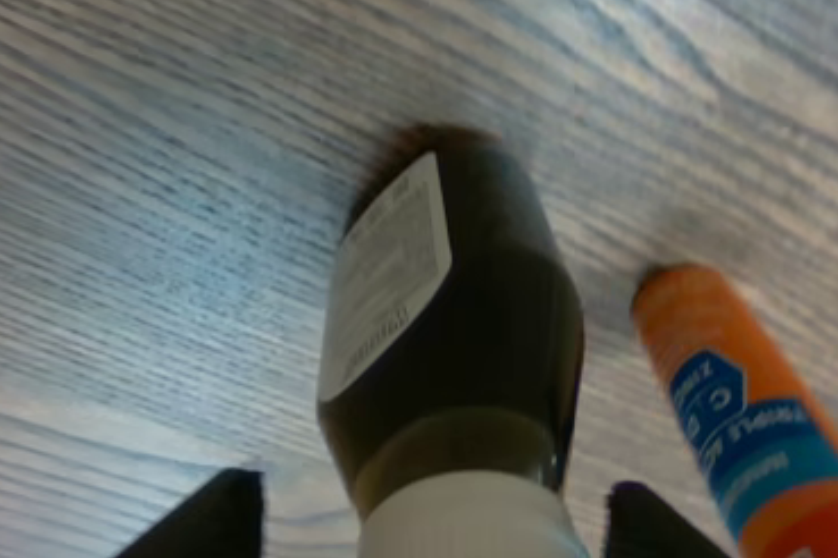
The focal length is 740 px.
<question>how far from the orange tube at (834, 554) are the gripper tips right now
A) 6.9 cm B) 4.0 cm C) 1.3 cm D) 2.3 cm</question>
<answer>A</answer>
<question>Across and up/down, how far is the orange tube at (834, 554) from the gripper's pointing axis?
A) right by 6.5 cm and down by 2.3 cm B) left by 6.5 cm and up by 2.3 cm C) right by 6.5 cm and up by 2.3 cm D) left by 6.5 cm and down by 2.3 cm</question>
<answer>A</answer>
